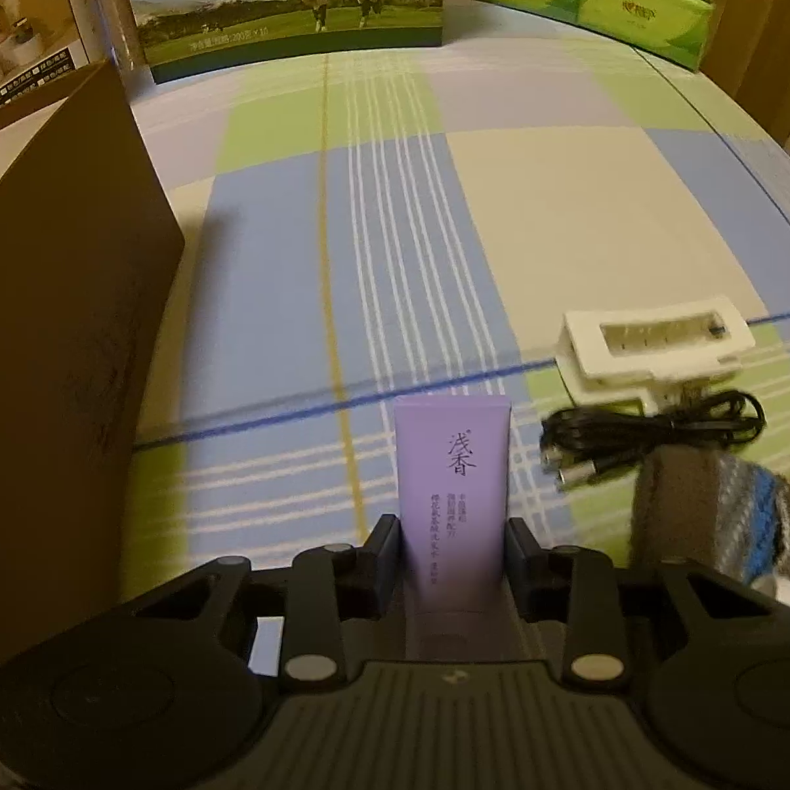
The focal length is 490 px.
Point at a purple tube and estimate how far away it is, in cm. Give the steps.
Location: (451, 440)
Edge pixels: (400, 516), (505, 516)
Span in pixels = 505 − 400 = 105 px
True span ≈ 2.7 cm
Depth = focal length × true span ÷ span in pixels = 490 × 2.7 ÷ 105 = 12.6 cm
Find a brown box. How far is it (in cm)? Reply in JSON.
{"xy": [58, 277], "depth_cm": 11.9}
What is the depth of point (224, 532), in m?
0.164
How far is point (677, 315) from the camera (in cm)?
18.4
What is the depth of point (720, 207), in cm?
25.8
